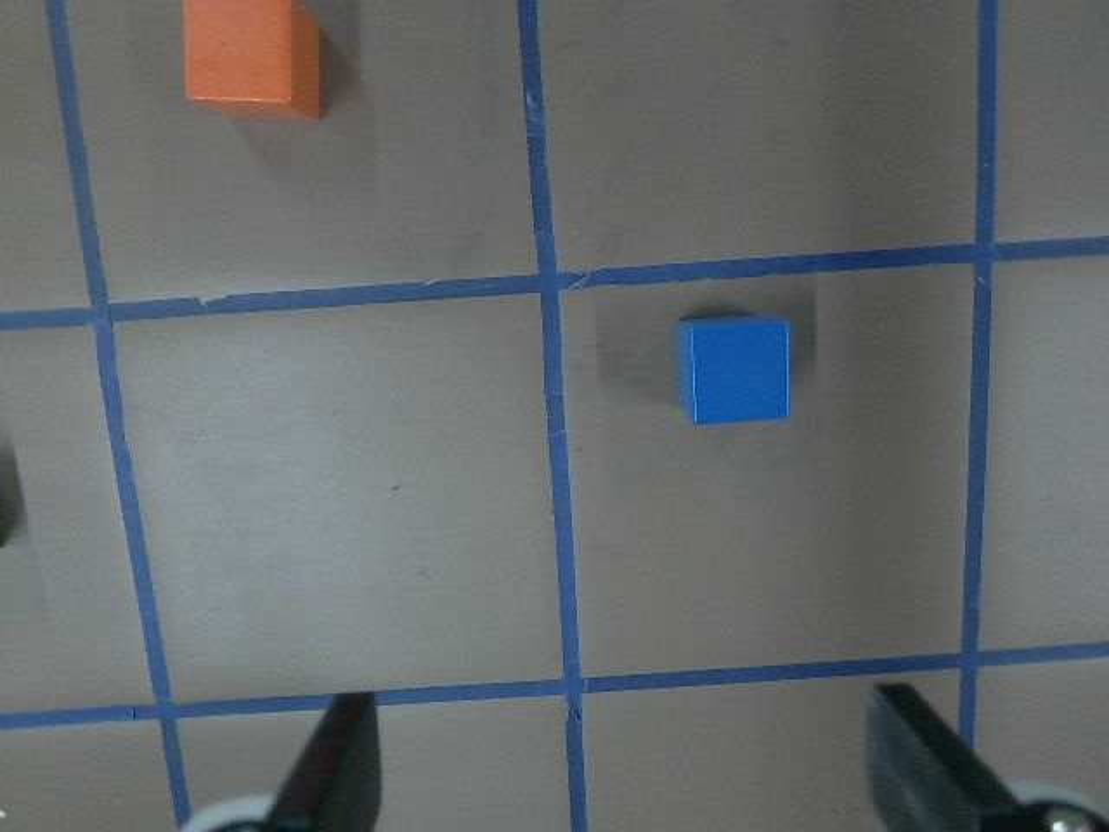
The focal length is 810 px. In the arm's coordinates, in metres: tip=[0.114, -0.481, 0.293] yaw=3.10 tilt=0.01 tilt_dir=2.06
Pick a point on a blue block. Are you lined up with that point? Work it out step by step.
Blue block: pixel (733, 359)
Spot straight below the gripper: (578, 456)
Error right in the picture ≈ 0.076 m
Error up in the picture ≈ 0.055 m
Picture right, in the arm's axes = (cos(yaw), sin(yaw)) = (cos(3.10), sin(3.10)) = (-0.999, 0.042)
Picture up, in the arm's axes = (-sin(yaw), cos(yaw)) = (-0.042, -0.999)
Move = error right × picture right + error up × picture up = 0.076 × (-0.999, 0.042) + 0.055 × (-0.042, -0.999) = (-0.078, -0.052) m
New position = tip + move = (0.114, -0.481) + (-0.078, -0.052) = (0.036, -0.533) m
Distance to move = √((-0.078)² + (-0.052)²) = 0.094 m
Lined up (within 0.02 m)? 0.094 ≥ 0.02, so no
